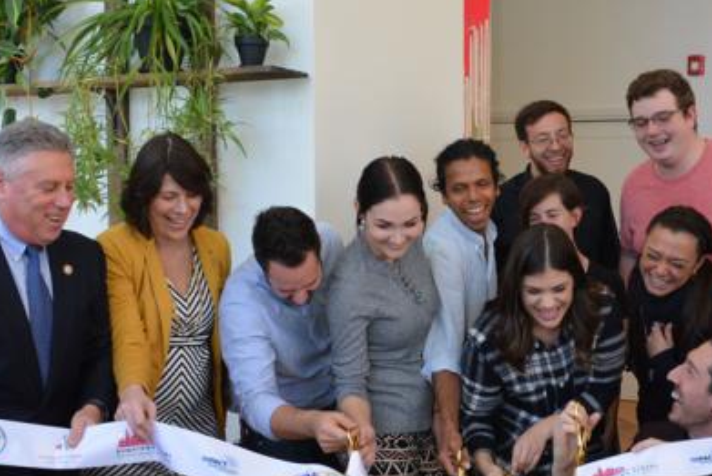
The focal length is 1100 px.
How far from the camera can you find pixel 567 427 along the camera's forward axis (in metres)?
2.50

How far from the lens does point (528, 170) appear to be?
11.6ft

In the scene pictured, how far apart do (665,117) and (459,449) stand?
109 centimetres

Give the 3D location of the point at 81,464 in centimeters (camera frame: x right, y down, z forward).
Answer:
(-61, 50, 245)

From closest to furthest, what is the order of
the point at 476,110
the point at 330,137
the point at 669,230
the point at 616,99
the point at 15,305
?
the point at 15,305 → the point at 669,230 → the point at 330,137 → the point at 476,110 → the point at 616,99

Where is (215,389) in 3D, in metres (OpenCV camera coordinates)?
(-0.36, 0.39, 2.82)

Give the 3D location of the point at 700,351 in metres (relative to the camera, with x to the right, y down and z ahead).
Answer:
(0.80, 0.26, 2.51)

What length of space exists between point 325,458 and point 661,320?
972 mm

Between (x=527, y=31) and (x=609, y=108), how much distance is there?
0.78 m

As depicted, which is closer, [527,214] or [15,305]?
[15,305]

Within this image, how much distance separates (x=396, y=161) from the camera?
276 centimetres

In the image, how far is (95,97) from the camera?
12.4 feet

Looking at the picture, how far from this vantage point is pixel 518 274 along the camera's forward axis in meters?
2.67

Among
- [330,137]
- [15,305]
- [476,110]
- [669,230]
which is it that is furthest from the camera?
[476,110]

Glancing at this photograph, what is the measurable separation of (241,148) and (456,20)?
1.03m

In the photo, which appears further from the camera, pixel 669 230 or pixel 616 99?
pixel 616 99

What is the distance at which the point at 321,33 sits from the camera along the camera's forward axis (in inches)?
136

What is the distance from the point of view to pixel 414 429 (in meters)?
2.84

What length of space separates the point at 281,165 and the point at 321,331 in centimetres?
82

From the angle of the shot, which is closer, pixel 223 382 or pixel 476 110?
pixel 223 382

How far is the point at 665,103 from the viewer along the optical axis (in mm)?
3031

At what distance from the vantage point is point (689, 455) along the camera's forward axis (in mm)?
2372

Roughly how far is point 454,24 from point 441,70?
0.60ft
